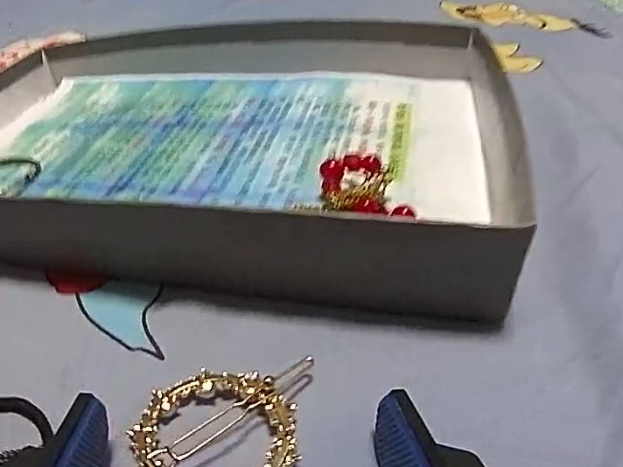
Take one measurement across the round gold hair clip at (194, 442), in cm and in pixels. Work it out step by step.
Actual size ≈ 4.0 cm
Endpoints: (132, 451), (294, 430)
Size in the image = √((294 - 132)² + (451 - 430)²) = 163 px
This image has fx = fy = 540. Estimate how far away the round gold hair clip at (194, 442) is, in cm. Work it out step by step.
Distance = focal length × actual size / size in the image = 540 × 4.0 / 163 = 13.3 cm
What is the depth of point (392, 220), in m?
0.13
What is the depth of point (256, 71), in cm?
30.9
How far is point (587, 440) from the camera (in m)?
0.11
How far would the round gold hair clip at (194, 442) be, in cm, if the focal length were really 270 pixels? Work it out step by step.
Distance = focal length × actual size / size in the image = 270 × 4.0 / 163 = 6.6 cm
